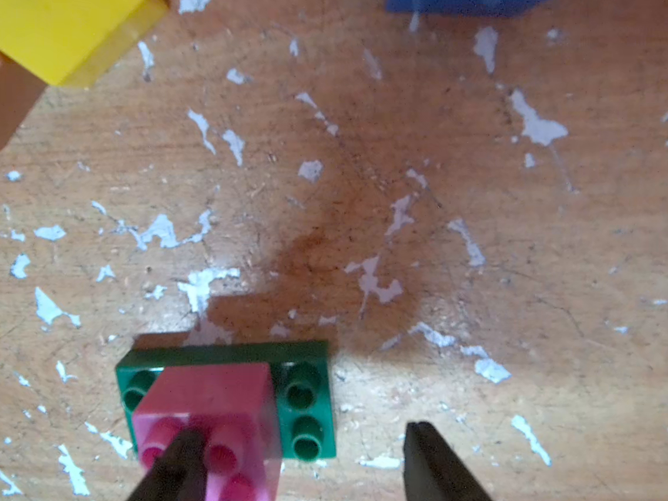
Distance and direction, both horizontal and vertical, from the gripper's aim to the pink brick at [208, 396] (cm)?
left 2.4 cm; up 0.9 cm
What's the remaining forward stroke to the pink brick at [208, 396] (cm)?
0.6 cm
